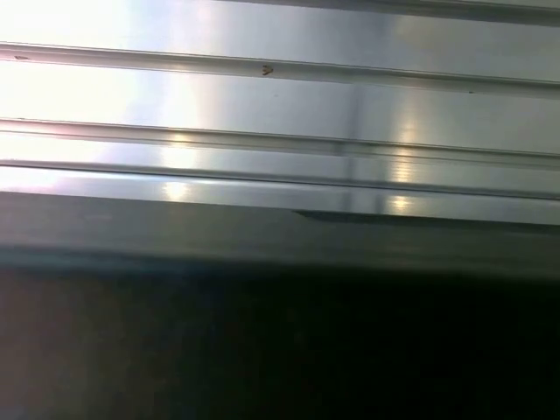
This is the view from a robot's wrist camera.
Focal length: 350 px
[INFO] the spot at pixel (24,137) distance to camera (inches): 7.3
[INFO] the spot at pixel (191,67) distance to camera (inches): 7.2
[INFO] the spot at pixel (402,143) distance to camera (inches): 7.6
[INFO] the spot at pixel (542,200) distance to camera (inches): 7.9
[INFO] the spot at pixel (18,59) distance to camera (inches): 7.1
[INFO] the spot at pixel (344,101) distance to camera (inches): 7.4
